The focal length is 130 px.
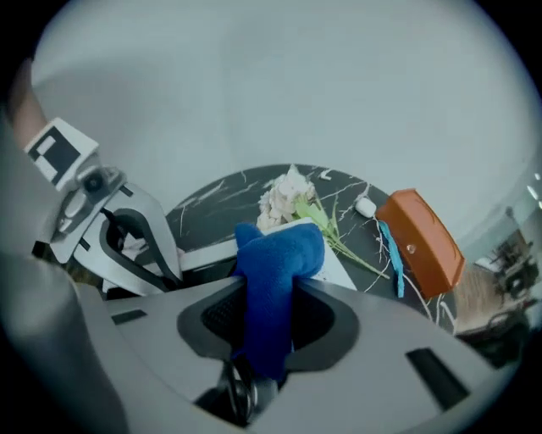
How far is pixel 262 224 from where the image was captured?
0.224 metres

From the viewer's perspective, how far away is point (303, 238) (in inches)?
4.25

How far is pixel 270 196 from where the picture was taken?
0.729 ft

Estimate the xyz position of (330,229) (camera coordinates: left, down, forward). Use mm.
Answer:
(-101, 26, 209)

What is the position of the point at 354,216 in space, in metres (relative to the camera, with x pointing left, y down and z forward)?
(-0.198, 0.006, 0.277)

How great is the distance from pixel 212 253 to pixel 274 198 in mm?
124

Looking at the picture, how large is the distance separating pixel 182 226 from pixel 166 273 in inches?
7.84

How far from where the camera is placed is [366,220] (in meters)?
0.270

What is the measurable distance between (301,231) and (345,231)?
0.628 feet

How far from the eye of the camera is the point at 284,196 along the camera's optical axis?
0.194 metres

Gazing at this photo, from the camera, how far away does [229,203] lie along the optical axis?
0.300 m

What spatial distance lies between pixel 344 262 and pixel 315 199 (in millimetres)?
128

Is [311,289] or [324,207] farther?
[324,207]

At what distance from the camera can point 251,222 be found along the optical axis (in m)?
0.265

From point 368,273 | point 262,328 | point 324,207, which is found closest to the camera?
point 262,328

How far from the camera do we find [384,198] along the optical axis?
323 millimetres

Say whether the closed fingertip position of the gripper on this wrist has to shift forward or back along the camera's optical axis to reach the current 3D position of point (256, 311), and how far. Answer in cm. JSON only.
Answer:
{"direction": "back", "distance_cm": 3.2}

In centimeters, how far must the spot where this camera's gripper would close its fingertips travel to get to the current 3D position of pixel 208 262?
6.5

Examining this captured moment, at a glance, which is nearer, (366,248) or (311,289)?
(311,289)

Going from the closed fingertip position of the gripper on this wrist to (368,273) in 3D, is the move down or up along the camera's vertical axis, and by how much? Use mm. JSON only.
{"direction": "down", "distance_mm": 57}

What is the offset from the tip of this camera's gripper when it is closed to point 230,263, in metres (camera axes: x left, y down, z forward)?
(0.038, 0.000, 0.023)

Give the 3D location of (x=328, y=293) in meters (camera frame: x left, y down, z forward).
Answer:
(-0.035, 0.049, 0.068)

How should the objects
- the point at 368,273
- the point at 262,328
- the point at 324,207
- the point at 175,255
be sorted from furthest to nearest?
the point at 324,207 → the point at 368,273 → the point at 175,255 → the point at 262,328

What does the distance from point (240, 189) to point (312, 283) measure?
0.296 metres

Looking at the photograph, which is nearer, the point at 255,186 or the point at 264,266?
the point at 264,266

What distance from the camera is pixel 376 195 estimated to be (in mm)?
332
